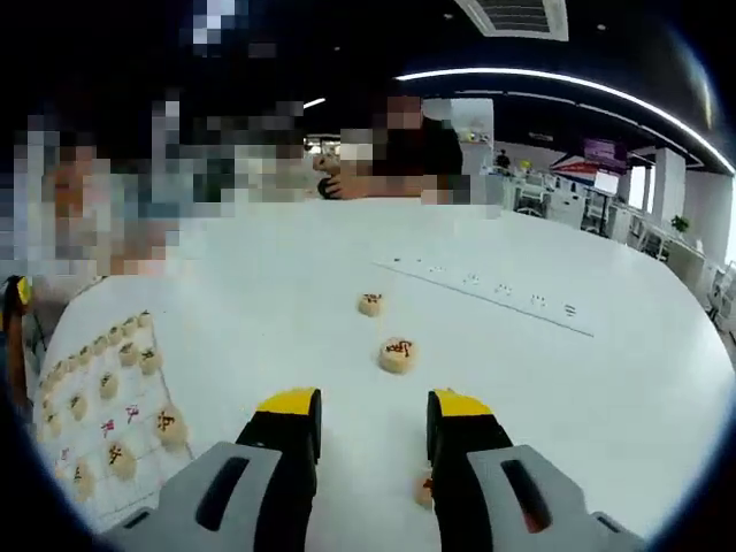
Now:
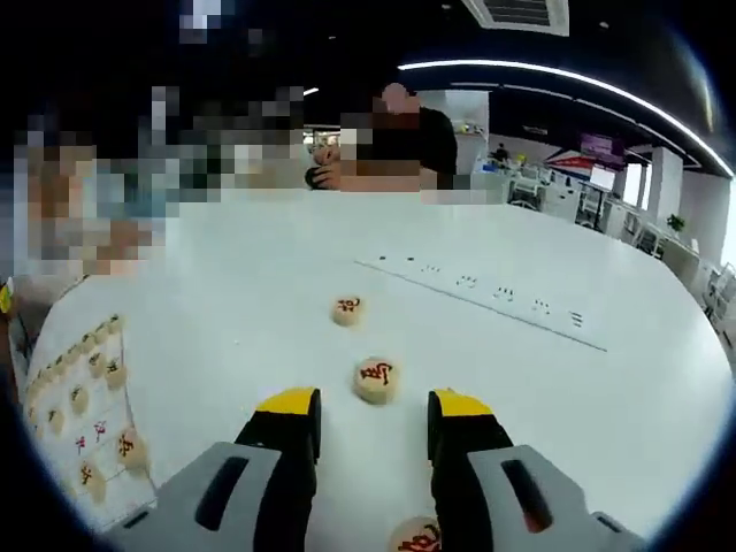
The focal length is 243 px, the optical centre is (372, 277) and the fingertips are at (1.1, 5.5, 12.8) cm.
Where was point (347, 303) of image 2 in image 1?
[371, 296]
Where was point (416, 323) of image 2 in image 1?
[429, 314]
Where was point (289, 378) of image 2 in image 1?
[310, 372]
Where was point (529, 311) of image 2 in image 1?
[527, 304]
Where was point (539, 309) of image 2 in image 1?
[537, 303]
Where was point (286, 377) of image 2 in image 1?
[309, 371]
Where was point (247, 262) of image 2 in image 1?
[271, 264]
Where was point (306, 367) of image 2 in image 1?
[331, 358]
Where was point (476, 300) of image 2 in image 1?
[480, 295]
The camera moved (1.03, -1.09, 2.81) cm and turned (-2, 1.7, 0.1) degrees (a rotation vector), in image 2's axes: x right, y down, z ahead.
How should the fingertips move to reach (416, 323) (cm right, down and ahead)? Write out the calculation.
Same point in image 1: (429, 314)
Lens distortion: small
Without the rotation = (429, 314) rotated by (2, -1.7, -0.1) degrees = (421, 305)
Disparity in y = 305 - 323 = -18 px
Pixels from centre = 305 - 277 = 28 px
Depth = (focal length × move down - pixels from centre × move ahead) / disparity = (243 × (-1.09) - 28 × 2.81) / (-18) = (-264.87 - 78.68) / (-18) = -343.55 / (-18) = 19.1 cm
Right of the camera ≈ 3.6 cm
Down from the camera ≈ 3.7 cm
From the fingertips = (right, down, depth) - fingertips = (3.6, 3.7, 19.1) - (1.1, 5.5, 12.8) = (2.5, -1.8, 6.3) cm
Is that point where the fingertips would close? no
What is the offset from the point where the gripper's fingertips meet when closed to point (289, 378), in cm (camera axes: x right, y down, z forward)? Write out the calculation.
Same point in image 1: (310, 372)
Lens distortion: too large to triangulate
Estimated depth ≈ 13.7 cm
Right of the camera ≈ -5.3 cm
Down from the camera ≈ 6.4 cm
From the fingertips = (right, down, depth) - fingertips = (-5.3, 6.4, 13.7) - (1.1, 5.5, 12.8) = (-6.4, 0.9, 0.9) cm
Is that point where the fingertips would close? no
